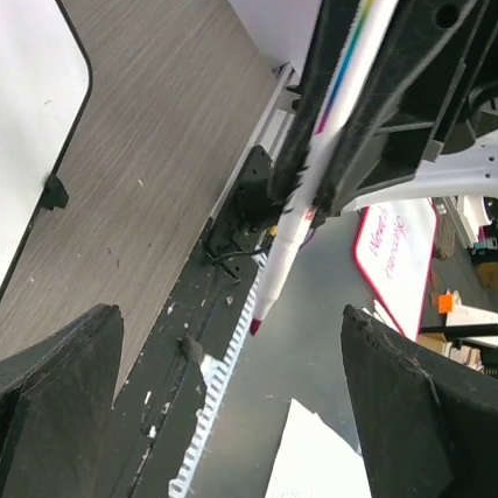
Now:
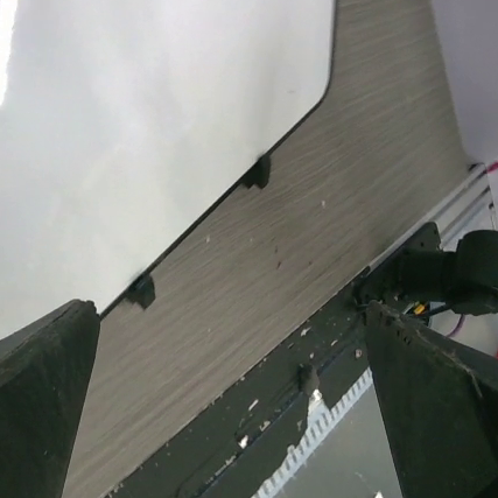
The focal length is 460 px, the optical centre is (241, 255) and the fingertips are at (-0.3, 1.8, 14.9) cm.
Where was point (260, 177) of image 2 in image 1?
[56, 199]
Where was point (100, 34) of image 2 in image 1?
out of view
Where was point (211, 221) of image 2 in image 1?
[27, 260]
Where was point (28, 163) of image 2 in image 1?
out of view
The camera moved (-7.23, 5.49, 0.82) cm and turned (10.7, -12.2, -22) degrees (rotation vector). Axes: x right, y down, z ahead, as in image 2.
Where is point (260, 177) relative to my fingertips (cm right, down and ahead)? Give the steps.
Same point in image 1: (56, 199)
Lens distortion: small
Without the rotation = (56, 199) rotated by (-10.7, 12.2, 22) degrees = (178, 241)
Disparity in x = 178 - 260 = -82 px
Pixels from centre = 178 - 241 = -63 px
Depth = (focal length × move right - pixels from centre × move ahead) / disparity = (460 × (-7.23) - (-63) × 0.82) / (-82) = (-3325.8 - (-51.66)) / (-82) = -3274.14 / (-82) = 39.9 cm
Right of the camera = (x - centre x) × depth / focal length = (260 - 241) × 39.9 / 460 = 1.6 cm
Down from the camera = (y - centre y) × depth / focal length = (177 - 255) × 39.9 / 460 = -6.8 cm
Offset = (right, down, depth) - fingertips = (1.6, -6.8, 39.9) - (-0.3, 1.8, 14.9) = (1.9, -8.6, 25.0) cm
Between the fingers? no
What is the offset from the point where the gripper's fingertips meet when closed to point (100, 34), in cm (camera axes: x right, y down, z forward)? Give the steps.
Same point in image 1: out of view, so can't triangulate
Depth by eye ≈ 21.6 cm
Right of the camera = (x - centre x) × depth / focal length = (100 - 241) × 21.6 / 460 = -6.6 cm
Down from the camera = (y - centre y) × depth / focal length = (34 - 255) × 21.6 / 460 = -10.4 cm
Offset = (right, down, depth) - fingertips = (-6.6, -10.4, 21.6) - (-0.3, 1.8, 14.9) = (-6.3, -12.2, 6.7) cm
Between the fingers? no
